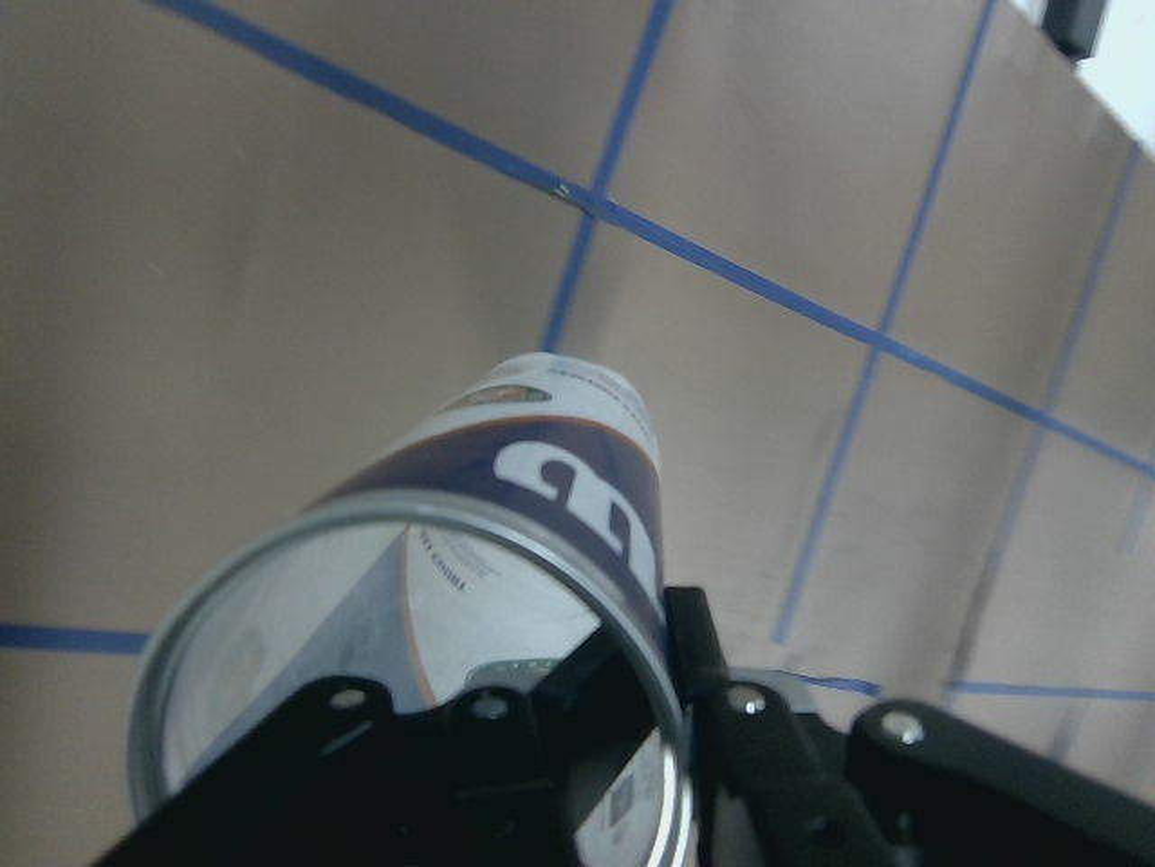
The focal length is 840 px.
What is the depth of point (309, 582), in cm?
17.9
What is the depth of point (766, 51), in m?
0.44
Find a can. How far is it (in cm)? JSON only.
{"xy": [446, 573], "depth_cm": 21.7}
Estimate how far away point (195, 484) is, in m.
0.34
